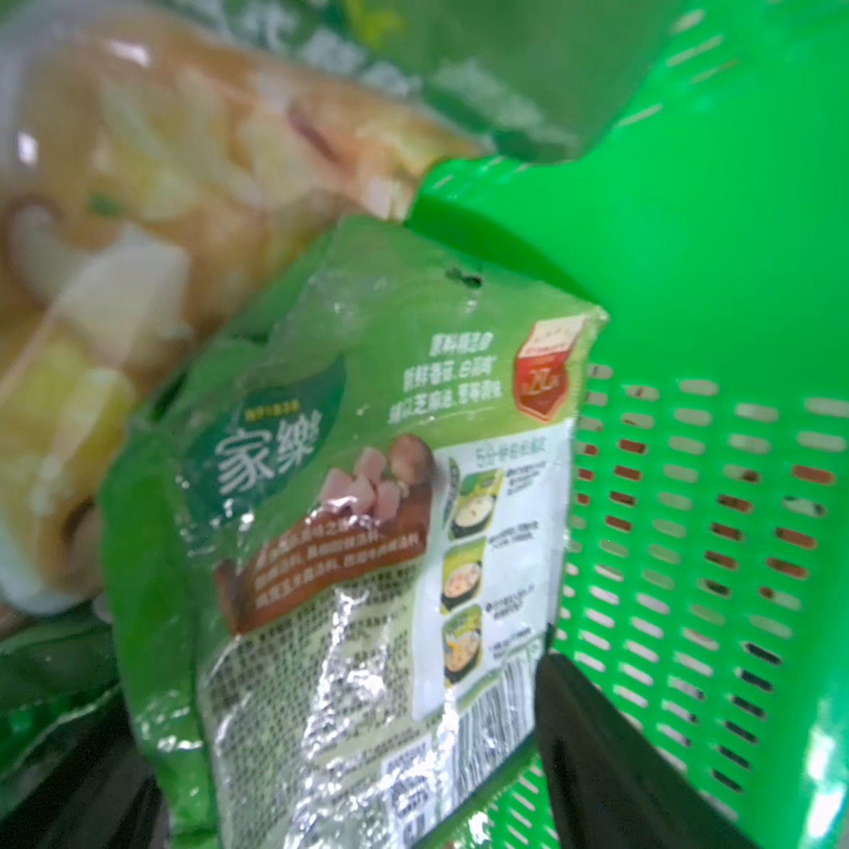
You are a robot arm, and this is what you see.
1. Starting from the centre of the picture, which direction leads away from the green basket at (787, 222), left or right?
left
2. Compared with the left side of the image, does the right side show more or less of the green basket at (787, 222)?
more
